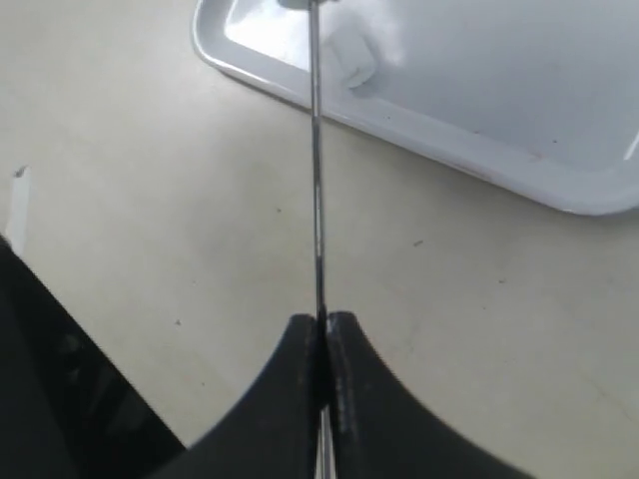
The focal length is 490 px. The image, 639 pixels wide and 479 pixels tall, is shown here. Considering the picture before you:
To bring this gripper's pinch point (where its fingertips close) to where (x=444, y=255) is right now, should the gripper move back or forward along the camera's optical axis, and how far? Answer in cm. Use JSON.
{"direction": "forward", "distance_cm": 10.2}

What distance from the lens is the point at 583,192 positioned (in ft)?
0.64

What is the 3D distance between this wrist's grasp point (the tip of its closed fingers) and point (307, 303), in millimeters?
129

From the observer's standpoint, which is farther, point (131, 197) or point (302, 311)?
point (131, 197)

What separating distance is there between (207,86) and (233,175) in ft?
0.20

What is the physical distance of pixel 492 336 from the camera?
0.21 metres

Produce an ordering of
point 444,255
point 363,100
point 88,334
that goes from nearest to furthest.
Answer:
point 444,255 → point 363,100 → point 88,334

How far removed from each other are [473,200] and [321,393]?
0.14 metres

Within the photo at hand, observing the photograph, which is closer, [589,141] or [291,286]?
[589,141]

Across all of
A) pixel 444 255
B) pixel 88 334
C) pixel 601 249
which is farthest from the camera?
pixel 88 334

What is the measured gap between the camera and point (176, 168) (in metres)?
0.30

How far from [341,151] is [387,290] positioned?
0.07 metres

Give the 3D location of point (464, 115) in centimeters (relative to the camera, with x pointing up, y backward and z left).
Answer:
(4.7, -22.6, -6.7)

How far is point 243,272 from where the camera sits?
0.882 feet

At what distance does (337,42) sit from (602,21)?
119 millimetres

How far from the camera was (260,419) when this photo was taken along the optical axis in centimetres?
7.4

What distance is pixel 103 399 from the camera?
0.44m

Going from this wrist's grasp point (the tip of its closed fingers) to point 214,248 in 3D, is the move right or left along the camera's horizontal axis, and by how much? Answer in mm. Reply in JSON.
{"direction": "left", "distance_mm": 61}

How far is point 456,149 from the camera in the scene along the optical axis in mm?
222

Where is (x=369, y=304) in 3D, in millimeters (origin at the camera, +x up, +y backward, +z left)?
(-41, -234, -25)

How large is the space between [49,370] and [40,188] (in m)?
0.14

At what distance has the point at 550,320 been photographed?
0.20 m

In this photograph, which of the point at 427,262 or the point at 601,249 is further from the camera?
the point at 427,262

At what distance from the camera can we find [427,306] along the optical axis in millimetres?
222

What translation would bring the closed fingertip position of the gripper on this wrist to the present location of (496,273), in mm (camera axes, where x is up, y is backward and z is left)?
(10, -91, -75)

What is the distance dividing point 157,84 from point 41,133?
112 millimetres

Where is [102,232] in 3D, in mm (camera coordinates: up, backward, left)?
(-8, -322, 140)
